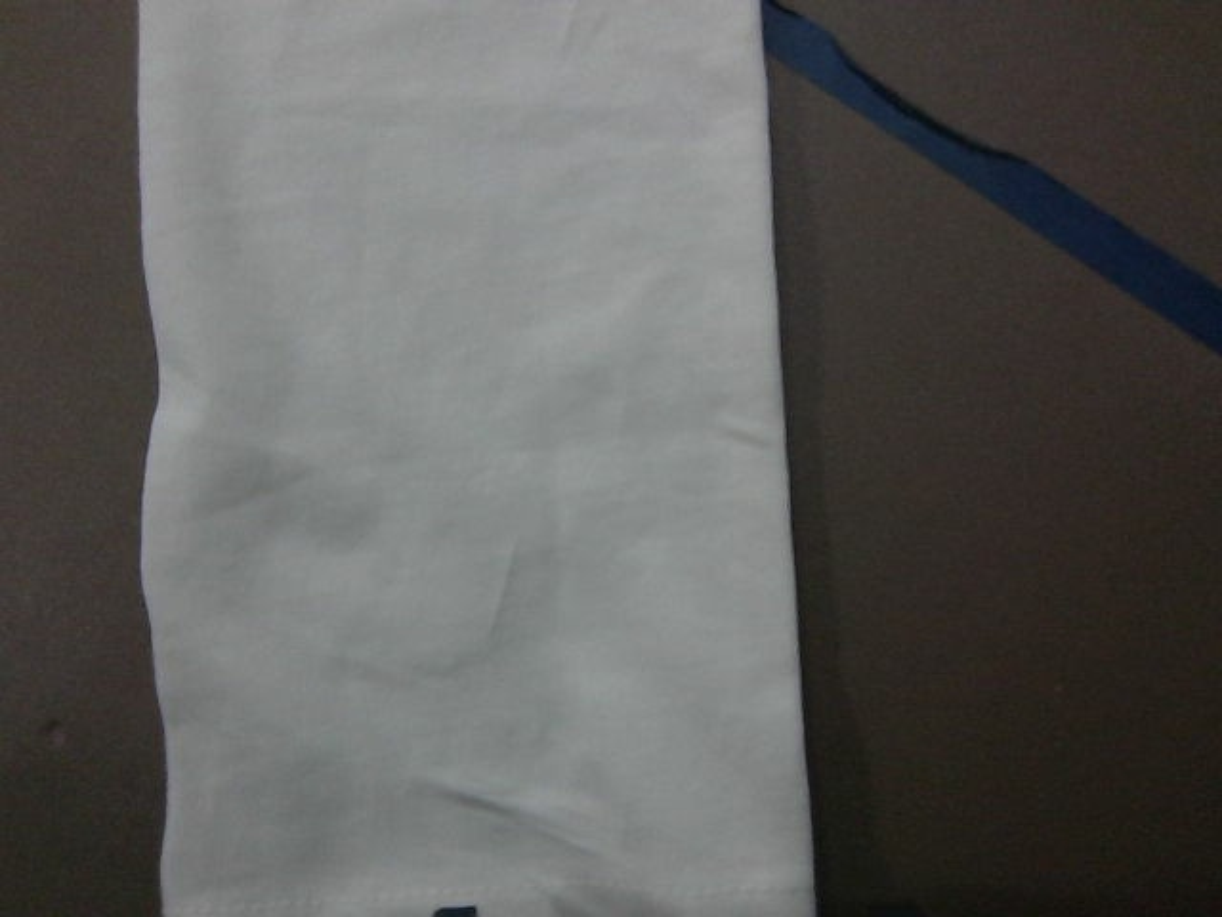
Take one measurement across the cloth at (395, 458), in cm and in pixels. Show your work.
True size ~ 12.1 cm
Opposite edges: (150, 461), (784, 455)
Size in the image = sqrt((784 - 150)**2 + (461 - 455)**2) = 634 px
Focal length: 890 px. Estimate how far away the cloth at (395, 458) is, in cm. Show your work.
Distance from the camera = focal length * true size / size in the image = 890 * 12.1 / 634 = 17.0 cm
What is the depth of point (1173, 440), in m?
0.151
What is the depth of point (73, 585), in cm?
17.4
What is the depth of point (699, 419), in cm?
15.9
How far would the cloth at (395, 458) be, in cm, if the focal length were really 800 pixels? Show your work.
Distance from the camera = focal length * true size / size in the image = 800 * 12.1 / 634 = 15.3 cm
